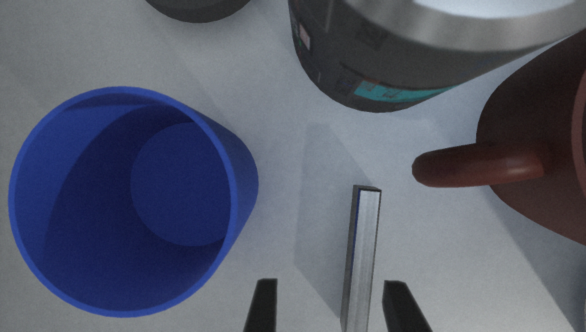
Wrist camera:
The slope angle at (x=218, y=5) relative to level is 89 deg.
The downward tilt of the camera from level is 88 deg.
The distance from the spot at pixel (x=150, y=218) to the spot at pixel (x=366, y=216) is 0.080 m.
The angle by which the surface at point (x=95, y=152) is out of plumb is 2 deg.
